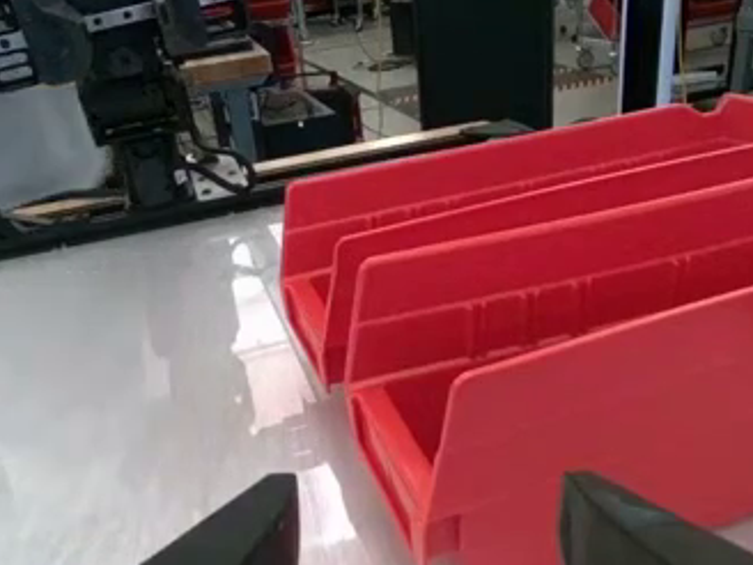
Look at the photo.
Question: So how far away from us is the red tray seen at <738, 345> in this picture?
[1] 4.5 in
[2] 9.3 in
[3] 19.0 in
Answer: [2]

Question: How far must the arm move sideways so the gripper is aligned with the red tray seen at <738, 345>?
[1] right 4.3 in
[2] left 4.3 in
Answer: [1]

